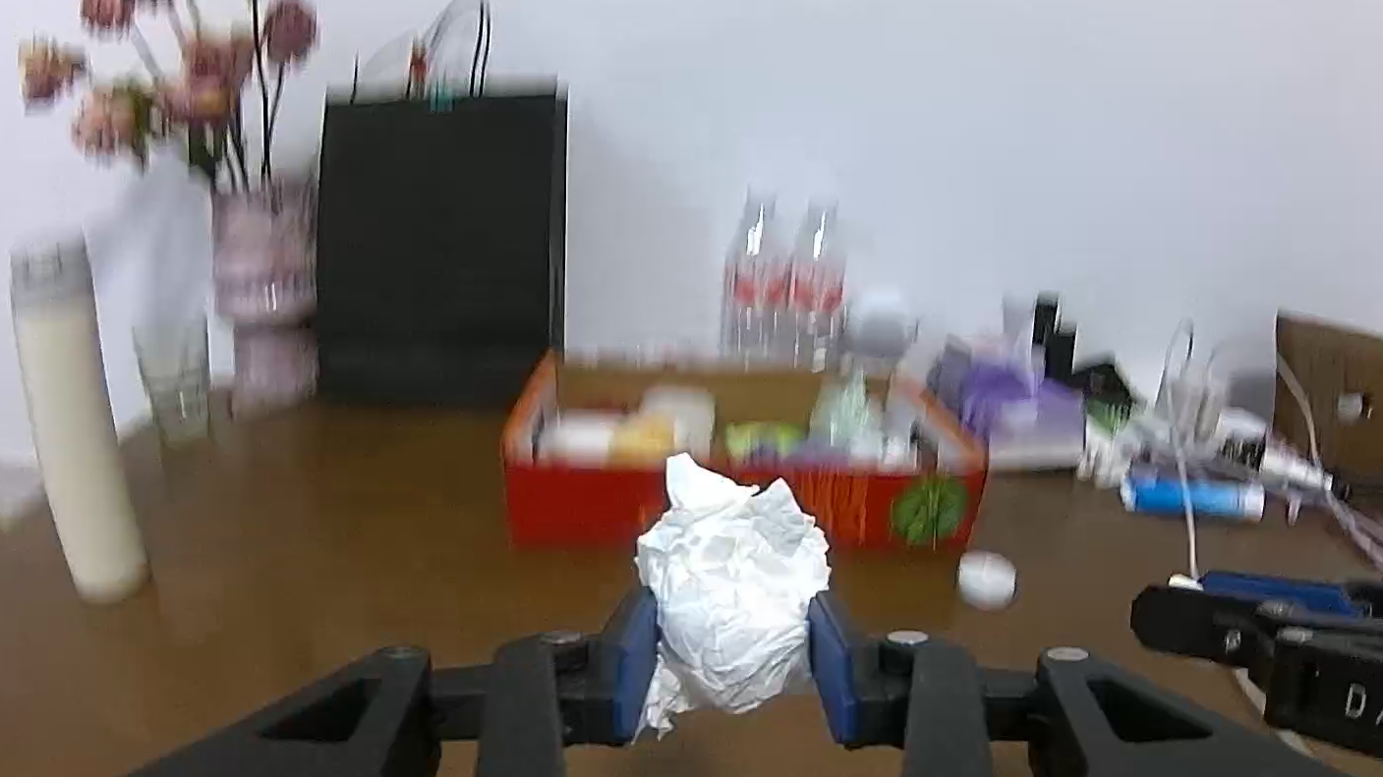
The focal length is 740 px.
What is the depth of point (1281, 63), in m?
0.742
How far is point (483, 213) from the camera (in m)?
0.625
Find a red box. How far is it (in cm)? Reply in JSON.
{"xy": [856, 511], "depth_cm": 47.2}
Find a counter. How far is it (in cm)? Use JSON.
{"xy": [300, 554], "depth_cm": 42.0}
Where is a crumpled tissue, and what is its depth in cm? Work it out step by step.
Position in the image: (732, 602)
Edge pixels: (653, 593), (827, 583)
Apparent span = √((827 - 653)² + (593 - 583)²) = 174 px
Actual span ≈ 3.4 cm
Distance from the camera = focal length × actual span / apparent span = 740 × 3.4 / 174 = 14.5 cm
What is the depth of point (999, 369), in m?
0.687
